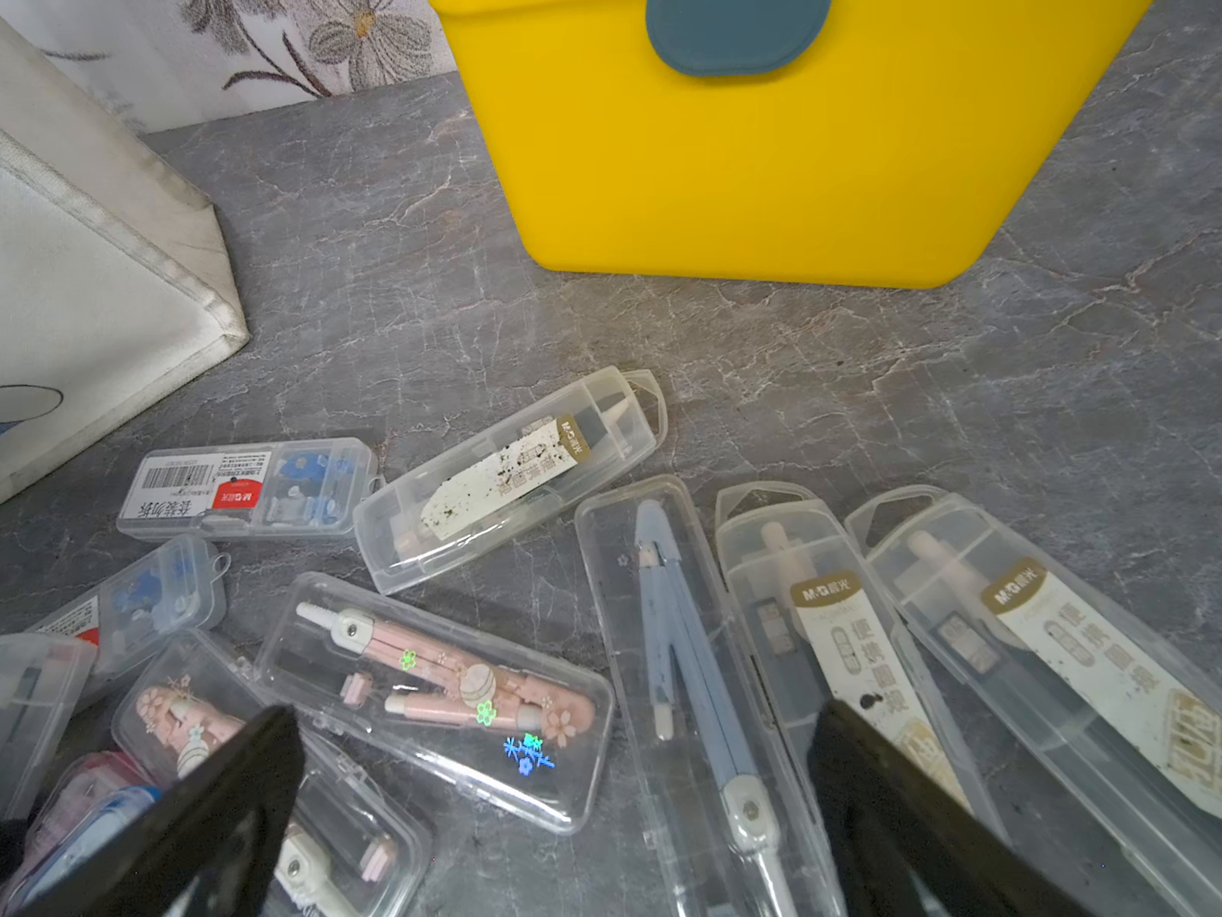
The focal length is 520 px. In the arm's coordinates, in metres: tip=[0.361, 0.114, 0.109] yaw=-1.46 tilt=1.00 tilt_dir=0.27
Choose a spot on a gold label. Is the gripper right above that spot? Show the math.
Gold label: pixel (1016, 587)
Spot straight below the gripper: (615, 749)
Offset right in the picture ≈ 0.128 m
Offset up in the picture ≈ 0.041 m
Picture right, in the arm's axes = (cos(yaw), sin(yaw)) = (cos(-1.46), sin(-1.46)) = (0.111, -0.994)
Picture up, in the arm's axes = (-sin(yaw), cos(yaw)) = (0.994, 0.111)
Move = offset right × picture right + offset up × picture up = 0.128 × (0.111, -0.994) + 0.041 × (0.994, 0.111) = (0.055, -0.123) m
New position = tip + move = (0.361, 0.114) + (0.055, -0.123) = (0.416, -0.009) m
Length of the move = √(0.055² + (-0.123)²) = 0.135 m
Lined up (within 0.02 m)? 0.135 ≥ 0.02, so no
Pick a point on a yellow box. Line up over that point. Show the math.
Yellow box: pixel (852, 166)
Spot straight below the gripper: (615, 749)
Offset right in the picture ≈ 0.100 m
Offset up in the picture ≈ 0.164 m
Picture right, in the arm's axes = (cos(yaw), sin(yaw)) = (cos(-1.46), sin(-1.46)) = (0.111, -0.994)
Picture up, in the arm's axes = (-sin(yaw), cos(yaw)) = (0.994, 0.111)
Move = offset right × picture right + offset up × picture up = 0.100 × (0.111, -0.994) + 0.164 × (0.994, 0.111) = (0.174, -0.081) m
New position = tip + move = (0.361, 0.114) + (0.174, -0.081) = (0.535, 0.033) m
Length of the move = √(0.174² + (-0.081)²) = 0.192 m
Lined up before moving (within 0.02 m)? 0.192 ≥ 0.02, so no
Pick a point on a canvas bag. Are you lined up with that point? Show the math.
Canvas bag: pixel (17, 284)
Spot straight below the gripper: (615, 749)
Offset right in the picture ≈ -0.242 m
Offset up in the picture ≈ 0.165 m
Picture right, in the arm's axes = (cos(yaw), sin(yaw)) = (cos(-1.46), sin(-1.46)) = (0.111, -0.994)
Picture up, in the arm's axes = (-sin(yaw), cos(yaw)) = (0.994, 0.111)
Move = offset right × picture right + offset up × picture up = -0.242 × (0.111, -0.994) + 0.165 × (0.994, 0.111) = (0.137, 0.259) m
New position = tip + move = (0.361, 0.114) + (0.137, 0.259) = (0.498, 0.373) m
Length of the move = √(0.137² + 0.259²) = 0.293 m
Lined up (within 0.02 m)? 0.293 ≥ 0.02, so no
